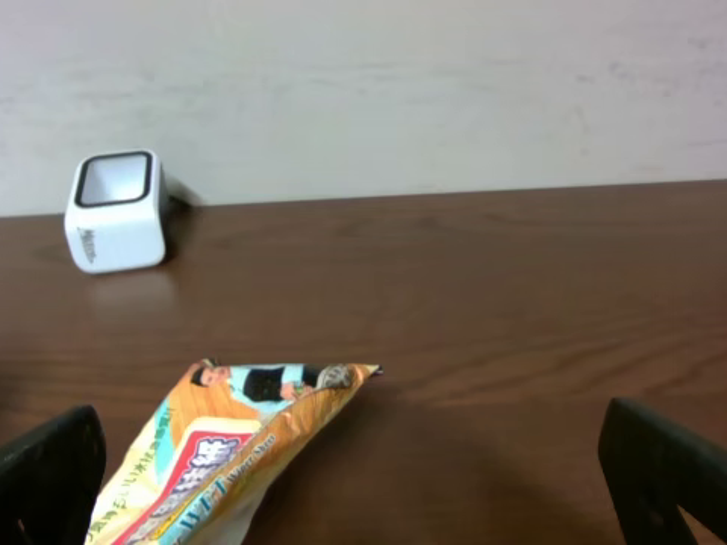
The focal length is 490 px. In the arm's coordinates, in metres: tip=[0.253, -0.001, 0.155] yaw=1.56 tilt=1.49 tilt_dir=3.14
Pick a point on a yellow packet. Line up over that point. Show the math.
Yellow packet: at (243, 414)
Where the gripper would land: below the image
Offset right in the image ≈ -0.061 m
Offset up in the image ≈ 0.118 m
Image right, in the arm's axes = (cos(yaw), sin(yaw)) = (cos(1.56), sin(1.56)) = (0.011, 1.000)
Image up, in the arm's axes = (-sin(yaw), cos(yaw)) = (-1.000, 0.011)
Move = offset right × image right + offset up × image up = -0.061 × (0.011, 1.000) + 0.118 × (-1.000, 0.011) = (-0.119, -0.060) m
New position = tip + move = (0.253, -0.001) + (-0.119, -0.060) = (0.134, -0.061) m
Distance to move = √((-0.119)² + (-0.060)²) = 0.133 m
Already lined up (within 0.02 m)? 0.133 ≥ 0.02, so no
